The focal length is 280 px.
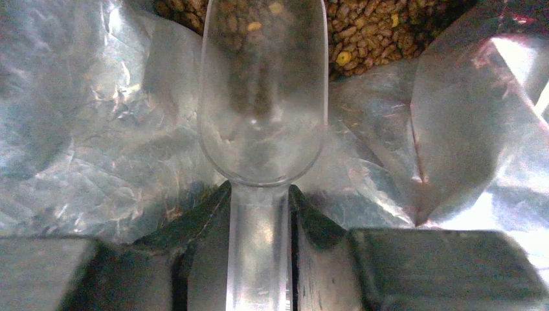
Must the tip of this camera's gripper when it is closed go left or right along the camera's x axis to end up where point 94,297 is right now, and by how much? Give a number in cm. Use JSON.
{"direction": "left", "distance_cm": 1.8}

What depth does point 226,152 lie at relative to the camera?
13.5 cm

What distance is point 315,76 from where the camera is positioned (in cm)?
14.1

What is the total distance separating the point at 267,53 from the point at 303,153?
0.173 ft

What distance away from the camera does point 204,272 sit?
8.0 centimetres

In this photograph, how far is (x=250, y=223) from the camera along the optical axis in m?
0.127

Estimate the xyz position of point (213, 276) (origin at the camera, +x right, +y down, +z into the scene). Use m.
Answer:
(-0.019, 0.041, 0.091)

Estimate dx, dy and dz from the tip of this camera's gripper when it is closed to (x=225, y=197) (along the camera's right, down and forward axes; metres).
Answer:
(-0.013, 0.000, -0.033)

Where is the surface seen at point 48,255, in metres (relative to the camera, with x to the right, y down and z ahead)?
(-0.027, 0.012, 0.033)

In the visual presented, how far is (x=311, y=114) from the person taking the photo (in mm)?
140

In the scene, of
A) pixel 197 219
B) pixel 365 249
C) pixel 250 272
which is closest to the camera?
pixel 365 249

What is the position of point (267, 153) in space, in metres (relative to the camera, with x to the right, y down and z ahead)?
(-0.002, 0.000, 0.135)

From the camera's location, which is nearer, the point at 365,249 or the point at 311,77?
the point at 365,249

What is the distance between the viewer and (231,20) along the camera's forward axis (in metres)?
0.133

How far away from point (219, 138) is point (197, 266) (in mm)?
74

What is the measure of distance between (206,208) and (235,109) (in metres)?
0.055

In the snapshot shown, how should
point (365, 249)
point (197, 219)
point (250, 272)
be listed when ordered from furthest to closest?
point (250, 272)
point (197, 219)
point (365, 249)

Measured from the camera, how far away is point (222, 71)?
13.7 centimetres

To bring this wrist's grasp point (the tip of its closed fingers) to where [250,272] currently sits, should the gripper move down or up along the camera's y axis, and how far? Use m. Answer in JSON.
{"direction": "down", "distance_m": 0.036}

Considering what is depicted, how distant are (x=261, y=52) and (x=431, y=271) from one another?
0.413 feet

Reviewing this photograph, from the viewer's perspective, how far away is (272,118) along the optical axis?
5.41 inches

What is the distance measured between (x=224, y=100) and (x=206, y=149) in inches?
1.01

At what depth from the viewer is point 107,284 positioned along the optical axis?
41 millimetres

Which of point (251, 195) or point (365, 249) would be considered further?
point (251, 195)

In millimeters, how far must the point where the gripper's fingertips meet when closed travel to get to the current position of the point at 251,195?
20

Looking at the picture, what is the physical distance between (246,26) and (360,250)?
12.7 centimetres

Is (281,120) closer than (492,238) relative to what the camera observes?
No
